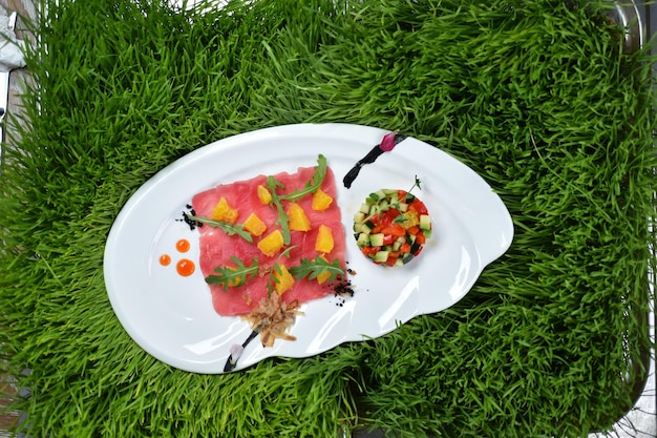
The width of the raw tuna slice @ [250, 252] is 119 millimetres.
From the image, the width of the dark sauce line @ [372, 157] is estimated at 9 millimetres.
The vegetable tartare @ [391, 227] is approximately 65 millimetres in width.
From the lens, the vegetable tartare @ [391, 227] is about 623 millimetres away.
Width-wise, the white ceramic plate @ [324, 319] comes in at 199 millimetres.
